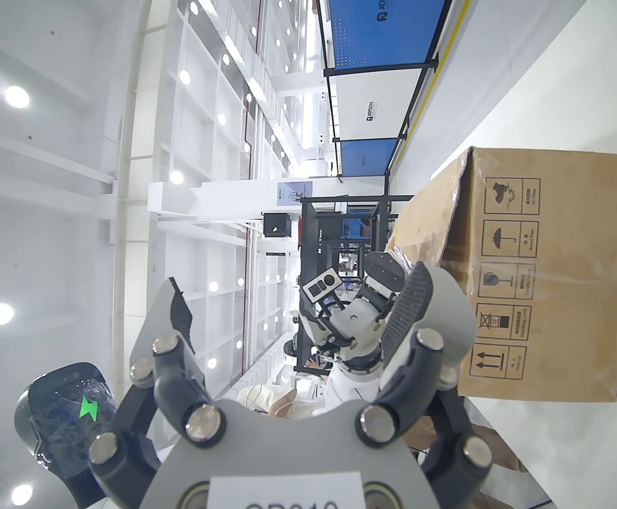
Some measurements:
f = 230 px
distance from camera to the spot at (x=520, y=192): 20.1 cm.
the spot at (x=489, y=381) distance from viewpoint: 21.4 cm.
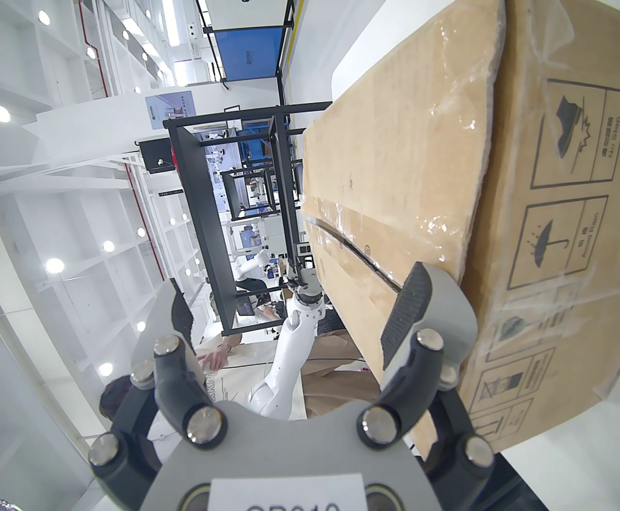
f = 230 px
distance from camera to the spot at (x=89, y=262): 361.5 cm.
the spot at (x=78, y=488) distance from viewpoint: 263.1 cm.
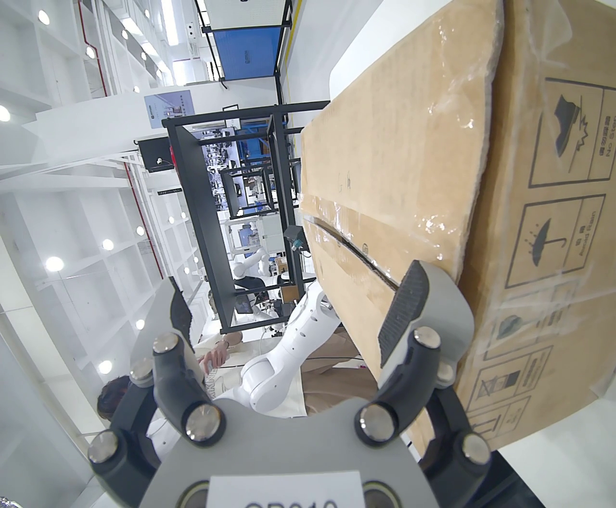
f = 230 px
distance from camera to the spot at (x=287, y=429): 5.6 cm.
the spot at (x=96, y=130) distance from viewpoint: 288.9 cm.
